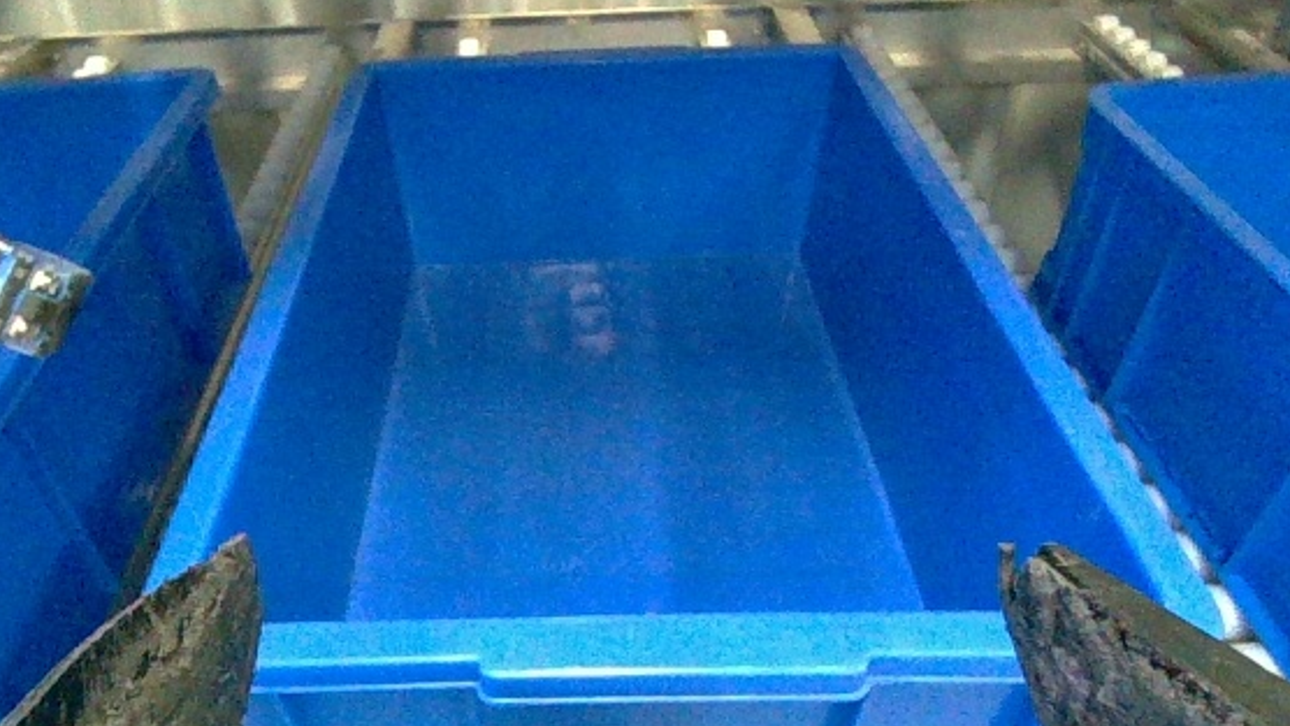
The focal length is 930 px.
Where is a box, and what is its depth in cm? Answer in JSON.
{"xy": [678, 680], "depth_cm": 29.6}
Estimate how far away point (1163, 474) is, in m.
0.53
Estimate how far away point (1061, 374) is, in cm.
38.0
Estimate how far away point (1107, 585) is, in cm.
8.7
